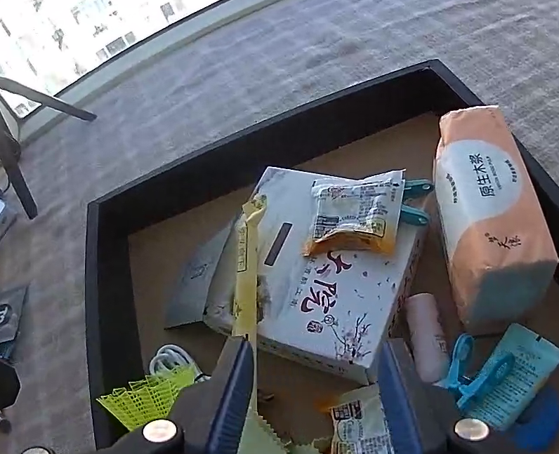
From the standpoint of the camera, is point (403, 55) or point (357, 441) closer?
point (357, 441)

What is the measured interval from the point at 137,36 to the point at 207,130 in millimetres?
270

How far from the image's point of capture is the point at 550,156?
29.7 cm

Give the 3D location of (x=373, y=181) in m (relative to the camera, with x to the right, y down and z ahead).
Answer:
(0.058, -0.029, 0.266)

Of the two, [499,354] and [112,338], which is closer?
[499,354]

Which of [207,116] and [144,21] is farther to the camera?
[144,21]

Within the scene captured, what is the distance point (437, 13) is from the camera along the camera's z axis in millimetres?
459

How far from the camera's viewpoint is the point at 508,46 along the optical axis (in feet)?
1.279

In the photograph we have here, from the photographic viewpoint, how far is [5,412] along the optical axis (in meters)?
0.310

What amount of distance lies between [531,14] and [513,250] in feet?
1.362

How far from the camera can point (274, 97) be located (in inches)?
17.18

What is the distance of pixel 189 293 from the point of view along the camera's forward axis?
286 millimetres

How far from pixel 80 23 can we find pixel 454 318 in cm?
59.6

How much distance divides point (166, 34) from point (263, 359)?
0.504 meters

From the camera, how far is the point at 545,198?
9.06 inches

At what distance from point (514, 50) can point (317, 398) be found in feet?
1.291

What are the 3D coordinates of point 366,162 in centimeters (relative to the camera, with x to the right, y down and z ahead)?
(7.1, -5.3, 34.6)

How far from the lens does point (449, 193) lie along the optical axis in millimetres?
214

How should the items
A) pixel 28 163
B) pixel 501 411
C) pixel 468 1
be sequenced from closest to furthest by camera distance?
pixel 501 411, pixel 468 1, pixel 28 163

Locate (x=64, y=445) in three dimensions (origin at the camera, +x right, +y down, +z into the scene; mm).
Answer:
(-172, 167, 277)

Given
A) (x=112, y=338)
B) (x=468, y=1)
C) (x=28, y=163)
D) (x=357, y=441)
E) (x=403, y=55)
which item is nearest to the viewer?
(x=357, y=441)

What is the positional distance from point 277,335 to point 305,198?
9.7cm

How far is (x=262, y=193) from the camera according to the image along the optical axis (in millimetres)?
305
